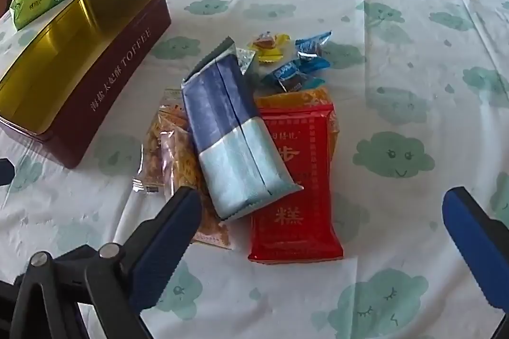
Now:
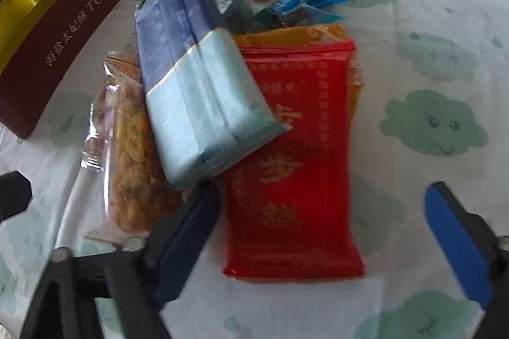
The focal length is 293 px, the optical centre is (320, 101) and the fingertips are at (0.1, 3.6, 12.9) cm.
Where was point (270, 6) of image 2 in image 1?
[273, 72]
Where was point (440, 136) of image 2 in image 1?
[397, 164]
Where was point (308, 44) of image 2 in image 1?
[302, 105]
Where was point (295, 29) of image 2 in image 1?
[293, 94]
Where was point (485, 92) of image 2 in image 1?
[435, 130]
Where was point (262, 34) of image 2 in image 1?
[270, 97]
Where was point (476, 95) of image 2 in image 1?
[427, 133]
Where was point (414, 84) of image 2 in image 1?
[378, 128]
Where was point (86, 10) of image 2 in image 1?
[120, 66]
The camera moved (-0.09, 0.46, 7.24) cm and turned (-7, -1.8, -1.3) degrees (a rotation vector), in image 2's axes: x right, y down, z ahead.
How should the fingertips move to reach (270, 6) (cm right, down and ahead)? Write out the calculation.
Match in image 1: (273, 72)
Lens distortion: too large to triangulate
Depth ≈ 18.0 cm
Right of the camera ≈ -3.2 cm
Down from the camera ≈ -6.1 cm
From the fingertips = (right, down, depth) - fingertips = (-3.2, -6.1, 18.0) - (0.1, 3.6, 12.9) = (-3.3, -9.7, 5.1) cm
Would the fingertips close on that exact spot? no
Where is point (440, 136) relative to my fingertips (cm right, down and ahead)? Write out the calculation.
Match in image 1: (397, 164)
Lens distortion: too large to triangulate
Depth ≈ 15.6 cm
Right of the camera ≈ 6.8 cm
Down from the camera ≈ 2.0 cm
From the fingertips = (right, down, depth) - fingertips = (6.8, 2.0, 15.6) - (0.1, 3.6, 12.9) = (6.7, -1.6, 2.7) cm
Would the fingertips close on that exact spot? no
